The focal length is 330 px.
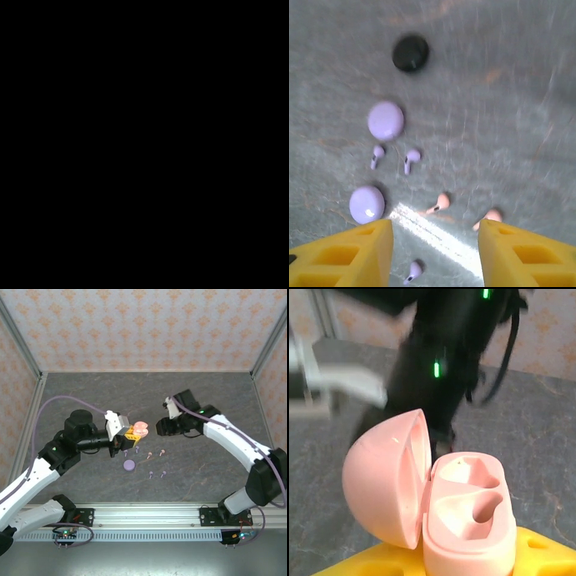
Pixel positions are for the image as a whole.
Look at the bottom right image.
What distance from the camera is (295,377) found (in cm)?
21.7

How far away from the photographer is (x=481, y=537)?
0.233 ft

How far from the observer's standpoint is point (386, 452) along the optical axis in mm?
66

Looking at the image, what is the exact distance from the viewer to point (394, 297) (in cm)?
18.8

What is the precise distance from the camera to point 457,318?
8.05 inches

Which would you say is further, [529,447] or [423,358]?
[529,447]

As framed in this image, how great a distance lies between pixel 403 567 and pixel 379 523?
0.041ft

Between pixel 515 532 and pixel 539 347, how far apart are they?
70.8cm

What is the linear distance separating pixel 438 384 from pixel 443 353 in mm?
20

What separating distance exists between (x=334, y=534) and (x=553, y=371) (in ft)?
1.86

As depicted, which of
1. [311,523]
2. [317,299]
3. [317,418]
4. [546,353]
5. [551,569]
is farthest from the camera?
[317,299]

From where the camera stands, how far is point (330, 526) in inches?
17.68

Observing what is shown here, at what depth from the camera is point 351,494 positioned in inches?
2.64

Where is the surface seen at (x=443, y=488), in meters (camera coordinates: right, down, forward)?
(0.003, 0.014, 0.080)

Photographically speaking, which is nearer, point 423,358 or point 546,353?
point 423,358

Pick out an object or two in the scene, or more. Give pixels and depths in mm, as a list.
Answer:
- charging case (467,554): 62 mm

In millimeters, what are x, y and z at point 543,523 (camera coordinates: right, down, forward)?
(149, 122, 429)

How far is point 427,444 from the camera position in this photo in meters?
0.10
